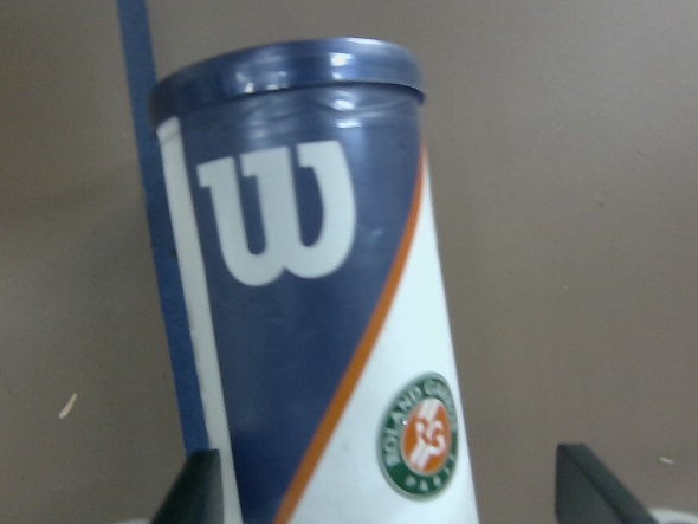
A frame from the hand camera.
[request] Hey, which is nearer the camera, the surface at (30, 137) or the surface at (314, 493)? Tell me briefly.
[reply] The surface at (314, 493), it seems.
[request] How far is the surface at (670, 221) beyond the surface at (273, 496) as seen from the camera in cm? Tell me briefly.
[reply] Estimated 9.5 centimetres.
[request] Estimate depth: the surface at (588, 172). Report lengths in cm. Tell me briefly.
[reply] Looks like 21.2 centimetres.
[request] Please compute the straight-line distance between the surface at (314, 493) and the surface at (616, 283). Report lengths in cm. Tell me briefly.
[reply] It comes to 15.2 centimetres.
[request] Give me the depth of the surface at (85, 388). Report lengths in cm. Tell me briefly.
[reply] The surface at (85, 388) sits about 18.6 centimetres away.
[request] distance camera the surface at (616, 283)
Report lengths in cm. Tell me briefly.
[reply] The surface at (616, 283) sits about 21.5 centimetres away.
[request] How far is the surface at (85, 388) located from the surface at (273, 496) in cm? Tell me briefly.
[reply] That's roughly 9.6 centimetres.
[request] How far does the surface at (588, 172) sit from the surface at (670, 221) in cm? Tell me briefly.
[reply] 4.0 centimetres or so.
